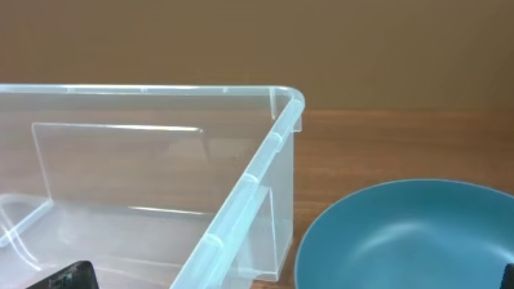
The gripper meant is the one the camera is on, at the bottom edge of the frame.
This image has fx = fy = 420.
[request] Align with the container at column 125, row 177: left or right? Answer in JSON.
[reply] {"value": "left"}
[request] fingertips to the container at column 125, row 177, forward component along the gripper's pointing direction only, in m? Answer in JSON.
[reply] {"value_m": 0.288}
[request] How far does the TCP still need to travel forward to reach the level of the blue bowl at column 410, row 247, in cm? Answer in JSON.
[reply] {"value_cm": 21.3}
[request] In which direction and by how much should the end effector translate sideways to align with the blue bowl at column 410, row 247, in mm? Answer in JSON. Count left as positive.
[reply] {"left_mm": -84}
